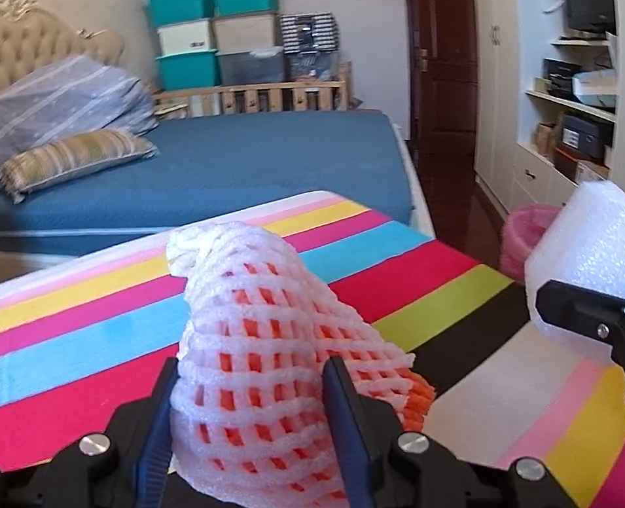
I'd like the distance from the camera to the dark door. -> about 337 centimeters
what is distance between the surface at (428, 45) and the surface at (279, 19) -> about 143 centimeters
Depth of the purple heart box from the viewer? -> not in this picture
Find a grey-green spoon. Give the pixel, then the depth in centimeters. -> can't see any grey-green spoon
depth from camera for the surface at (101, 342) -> about 29 centimeters
